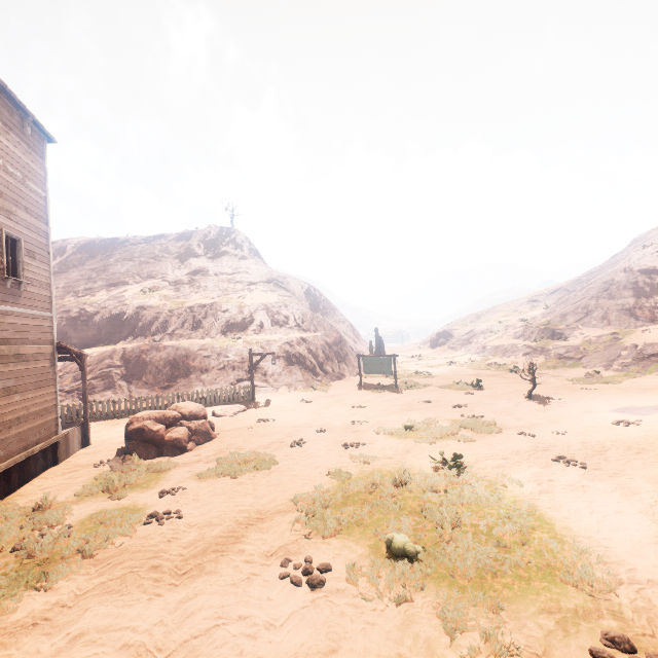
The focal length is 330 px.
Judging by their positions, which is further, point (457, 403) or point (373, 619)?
point (457, 403)

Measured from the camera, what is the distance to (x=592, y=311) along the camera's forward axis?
29719mm

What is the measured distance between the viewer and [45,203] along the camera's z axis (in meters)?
11.1

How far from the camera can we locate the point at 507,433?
1108 centimetres

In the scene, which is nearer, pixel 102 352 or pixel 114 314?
pixel 102 352

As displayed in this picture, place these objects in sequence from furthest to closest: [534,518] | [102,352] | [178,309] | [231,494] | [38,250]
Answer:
[178,309], [102,352], [38,250], [231,494], [534,518]

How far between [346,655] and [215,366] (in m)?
19.1

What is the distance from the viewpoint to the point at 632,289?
28.1 meters

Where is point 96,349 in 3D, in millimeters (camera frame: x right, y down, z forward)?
(-17928, 1543, 25328)

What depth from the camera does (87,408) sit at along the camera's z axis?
12812 millimetres

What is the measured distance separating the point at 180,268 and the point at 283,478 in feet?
130

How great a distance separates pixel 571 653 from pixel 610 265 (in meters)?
49.5

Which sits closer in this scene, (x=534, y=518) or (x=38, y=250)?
(x=534, y=518)

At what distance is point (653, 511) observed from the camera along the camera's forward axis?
627 centimetres

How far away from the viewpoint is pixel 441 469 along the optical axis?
8.62 meters

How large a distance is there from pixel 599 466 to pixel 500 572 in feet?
17.3

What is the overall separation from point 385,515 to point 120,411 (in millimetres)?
15774

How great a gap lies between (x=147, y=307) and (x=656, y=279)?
4244cm

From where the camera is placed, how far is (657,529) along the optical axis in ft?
18.8

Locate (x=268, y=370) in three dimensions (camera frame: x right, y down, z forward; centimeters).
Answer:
(-404, 280, 2212)

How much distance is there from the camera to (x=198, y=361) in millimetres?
21375

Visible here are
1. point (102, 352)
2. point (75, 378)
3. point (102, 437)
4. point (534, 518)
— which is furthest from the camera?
point (102, 352)

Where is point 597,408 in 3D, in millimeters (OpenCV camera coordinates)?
(10681, 3165, 13070)
